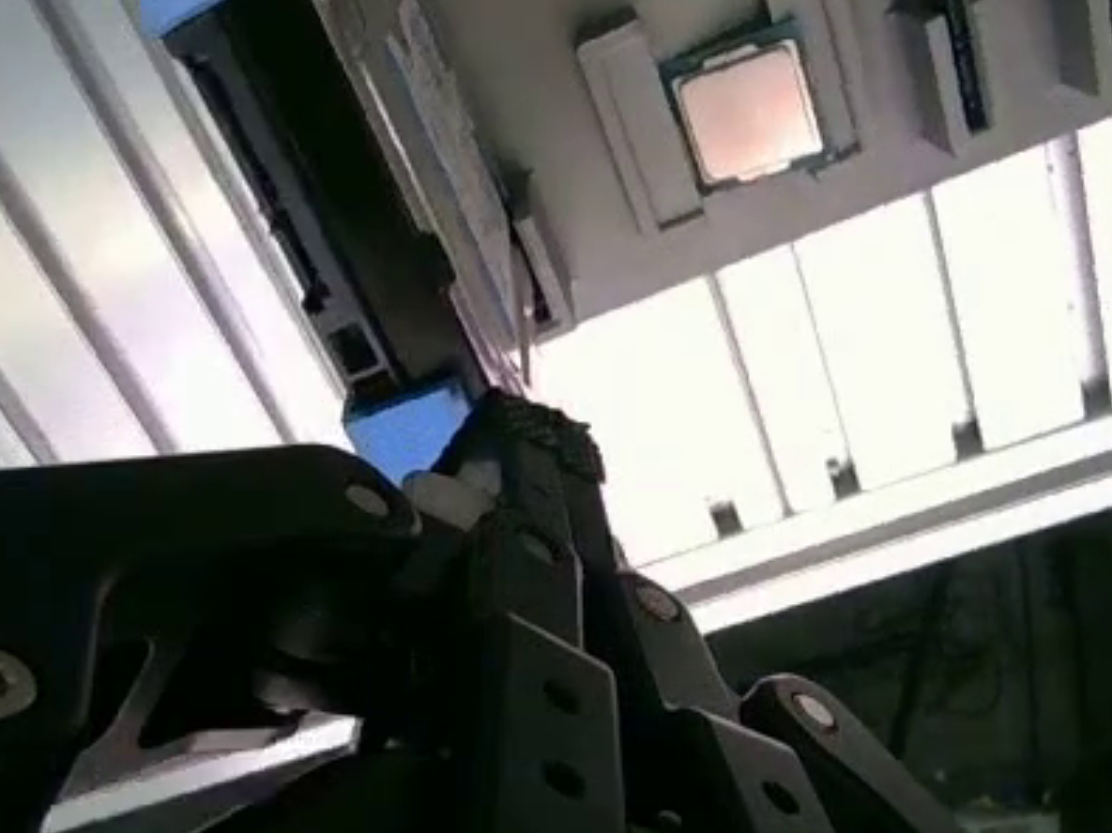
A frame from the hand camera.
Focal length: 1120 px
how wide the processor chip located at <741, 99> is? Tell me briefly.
About 3.1 cm.
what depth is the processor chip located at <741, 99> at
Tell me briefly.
Estimated at 28.7 cm.
